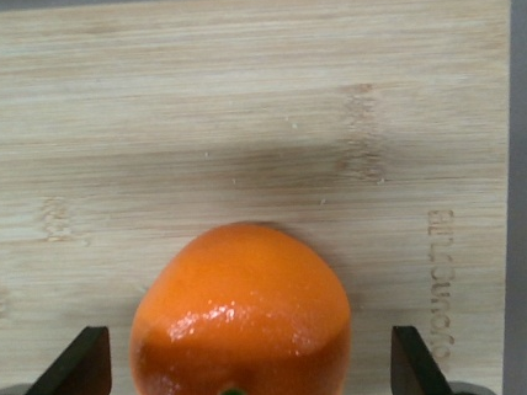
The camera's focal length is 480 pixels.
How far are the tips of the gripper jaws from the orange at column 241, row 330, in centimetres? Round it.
My estimate: 3 centimetres.

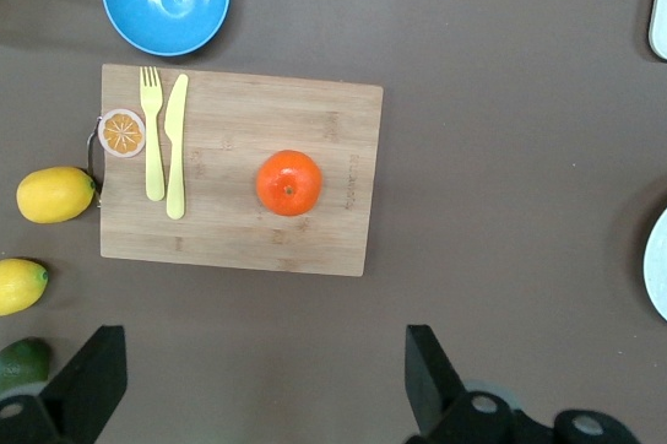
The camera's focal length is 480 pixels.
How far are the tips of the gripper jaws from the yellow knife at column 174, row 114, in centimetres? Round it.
My estimate: 43 centimetres.

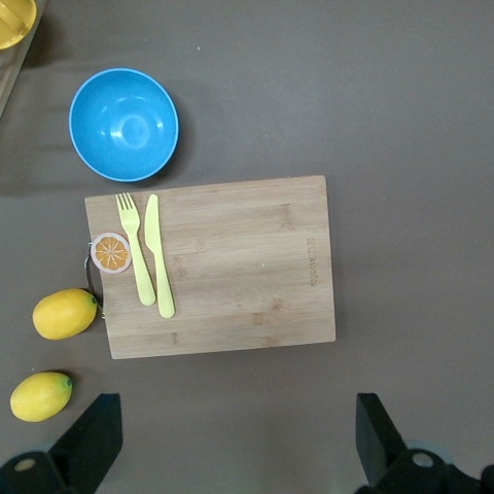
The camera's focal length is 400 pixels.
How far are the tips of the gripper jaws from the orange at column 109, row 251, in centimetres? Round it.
My estimate: 45 centimetres.

